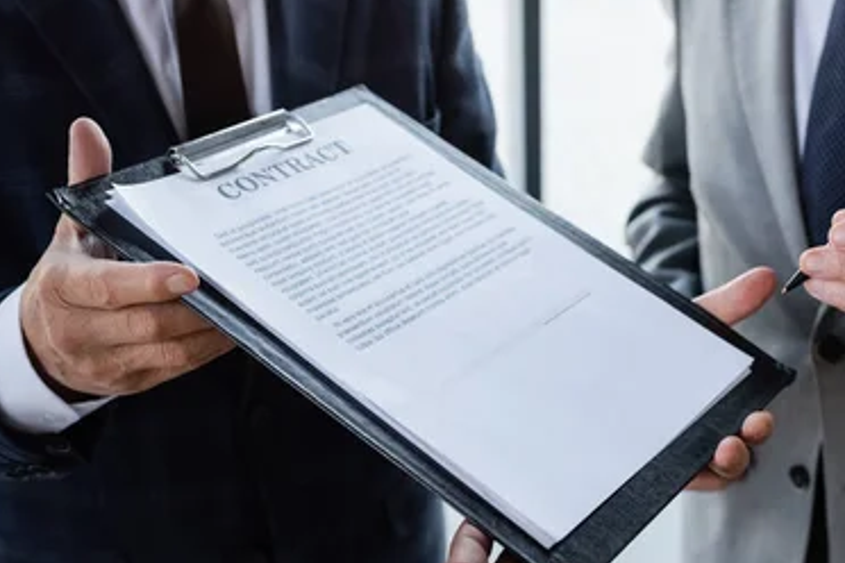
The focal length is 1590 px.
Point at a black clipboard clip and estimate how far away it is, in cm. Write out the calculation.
Location: (239, 144)
Endpoints: (173, 164), (310, 125)
Size in pixels = √((310 − 173)² + (164 − 125)²) = 142 px
Physical size ≈ 7.7 cm
Depth = focal length × physical size / size in pixels = 1590 × 7.7 / 142 = 86.2 cm
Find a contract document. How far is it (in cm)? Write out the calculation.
Location: (450, 314)
Endpoints: (119, 182), (678, 437)
Size in pixels = √((678 − 119)² + (437 − 182)²) = 614 px
Physical size ≈ 32.2 cm
Depth = focal length × physical size / size in pixels = 1590 × 32.2 / 614 = 83.4 cm
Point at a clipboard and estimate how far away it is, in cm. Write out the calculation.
Location: (357, 414)
Endpoints: (126, 169), (684, 482)
Size in pixels = √((684 − 126)² + (482 − 169)²) = 640 px
Physical size ≈ 31.7 cm
Depth = focal length × physical size / size in pixels = 1590 × 31.7 / 640 = 78.8 cm
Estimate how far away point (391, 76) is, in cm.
103.9
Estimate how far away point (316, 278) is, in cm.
81.3
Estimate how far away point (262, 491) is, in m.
1.03
